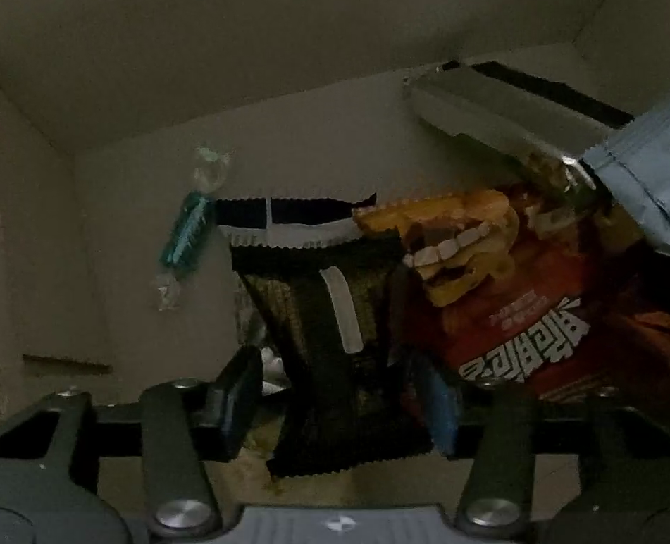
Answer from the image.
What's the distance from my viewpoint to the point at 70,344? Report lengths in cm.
16.6

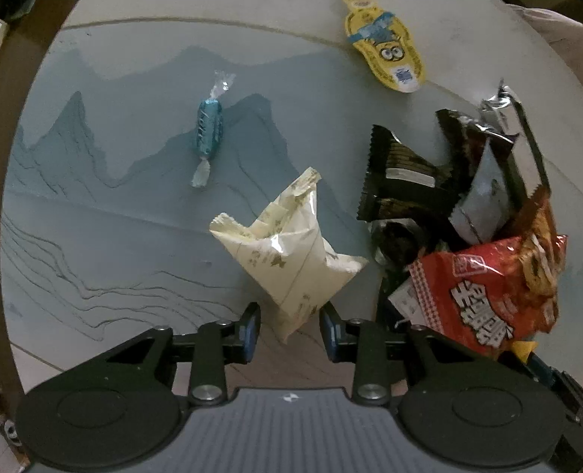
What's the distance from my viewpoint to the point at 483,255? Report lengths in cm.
13.4

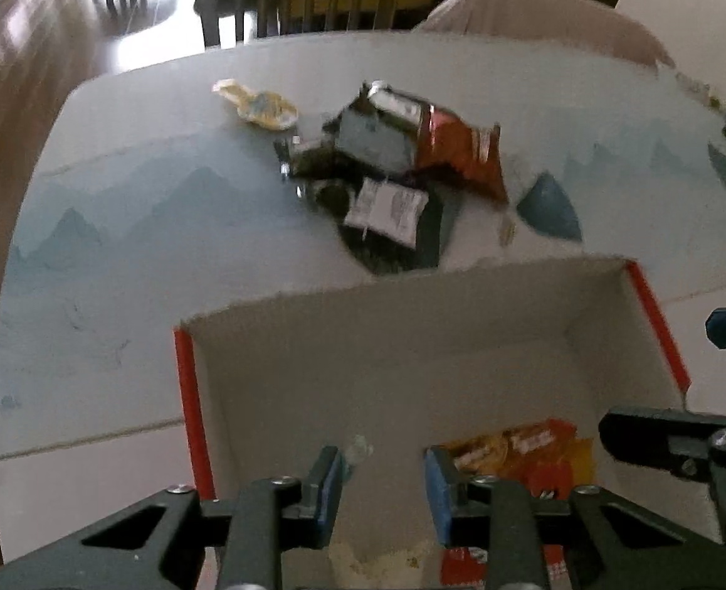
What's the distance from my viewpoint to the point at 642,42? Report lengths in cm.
73.0

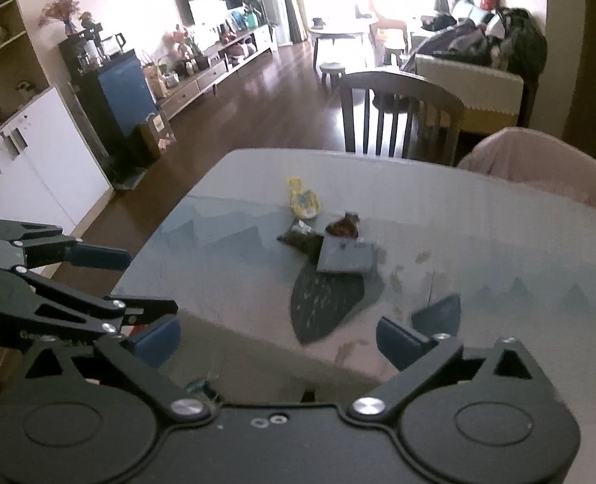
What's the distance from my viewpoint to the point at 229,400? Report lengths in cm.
33.9

